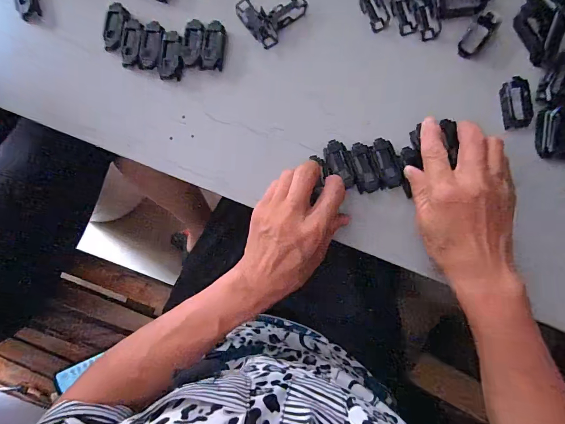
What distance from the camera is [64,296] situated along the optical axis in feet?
1.928

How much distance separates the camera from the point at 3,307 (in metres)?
0.506

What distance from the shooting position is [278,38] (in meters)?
0.359

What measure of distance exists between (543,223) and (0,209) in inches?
27.95

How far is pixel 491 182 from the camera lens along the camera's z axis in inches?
11.33

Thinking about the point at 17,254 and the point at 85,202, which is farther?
the point at 85,202

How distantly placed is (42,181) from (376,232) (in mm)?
531

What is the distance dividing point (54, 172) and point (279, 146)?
0.421 metres

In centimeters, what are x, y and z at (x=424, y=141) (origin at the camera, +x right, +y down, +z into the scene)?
(13.2, -6.6, 32.4)

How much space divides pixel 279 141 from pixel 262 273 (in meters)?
0.144

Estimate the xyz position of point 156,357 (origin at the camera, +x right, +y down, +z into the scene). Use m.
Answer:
(-0.116, 0.132, 0.296)

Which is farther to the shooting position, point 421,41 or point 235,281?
point 421,41

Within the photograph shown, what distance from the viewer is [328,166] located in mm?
340

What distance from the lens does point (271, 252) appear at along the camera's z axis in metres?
0.294

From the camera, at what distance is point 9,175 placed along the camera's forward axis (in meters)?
0.487

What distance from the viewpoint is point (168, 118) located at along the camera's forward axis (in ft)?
1.150

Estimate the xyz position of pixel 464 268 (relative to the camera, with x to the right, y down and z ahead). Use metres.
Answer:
(0.155, 0.048, 0.298)

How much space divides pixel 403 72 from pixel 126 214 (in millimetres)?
789

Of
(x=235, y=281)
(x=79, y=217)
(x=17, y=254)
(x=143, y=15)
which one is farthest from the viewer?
(x=79, y=217)

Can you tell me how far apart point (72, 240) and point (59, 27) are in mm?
373

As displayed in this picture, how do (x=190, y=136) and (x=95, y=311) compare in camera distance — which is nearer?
(x=190, y=136)

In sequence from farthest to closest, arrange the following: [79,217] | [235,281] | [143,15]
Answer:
[79,217] > [143,15] > [235,281]

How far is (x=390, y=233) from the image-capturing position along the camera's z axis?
0.346 m
